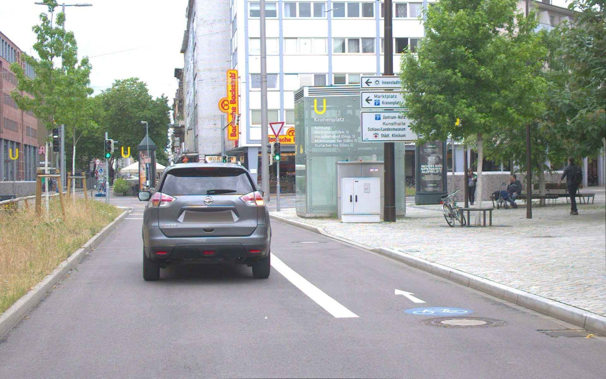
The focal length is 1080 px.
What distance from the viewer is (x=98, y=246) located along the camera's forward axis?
73.2 ft

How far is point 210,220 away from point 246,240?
0.55 m

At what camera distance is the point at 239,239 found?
14348 mm

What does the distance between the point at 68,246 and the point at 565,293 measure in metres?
9.33

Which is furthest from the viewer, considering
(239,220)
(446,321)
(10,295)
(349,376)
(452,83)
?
(452,83)

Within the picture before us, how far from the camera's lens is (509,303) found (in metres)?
13.0

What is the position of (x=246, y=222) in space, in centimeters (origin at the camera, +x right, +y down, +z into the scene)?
(-73, 49, 1452)

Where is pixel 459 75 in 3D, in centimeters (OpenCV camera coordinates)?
(413, -287, 2828)

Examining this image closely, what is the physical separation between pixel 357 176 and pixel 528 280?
68.4 feet

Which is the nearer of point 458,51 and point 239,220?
point 239,220

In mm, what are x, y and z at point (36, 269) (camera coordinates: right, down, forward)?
(-3450, 1091, 14113)

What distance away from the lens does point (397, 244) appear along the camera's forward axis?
23487mm

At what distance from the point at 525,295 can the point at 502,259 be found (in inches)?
217

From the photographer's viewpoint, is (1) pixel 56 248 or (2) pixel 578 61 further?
(2) pixel 578 61

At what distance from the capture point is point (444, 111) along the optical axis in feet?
95.9

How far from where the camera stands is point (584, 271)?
15901 mm

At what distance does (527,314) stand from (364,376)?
4.20m

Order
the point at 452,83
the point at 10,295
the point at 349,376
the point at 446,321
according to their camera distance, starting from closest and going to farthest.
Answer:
the point at 349,376
the point at 446,321
the point at 10,295
the point at 452,83

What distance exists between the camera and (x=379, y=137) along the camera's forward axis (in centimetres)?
3295

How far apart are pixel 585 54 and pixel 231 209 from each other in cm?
2240

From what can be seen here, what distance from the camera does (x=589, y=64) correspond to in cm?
3327

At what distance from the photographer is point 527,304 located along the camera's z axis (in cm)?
1243
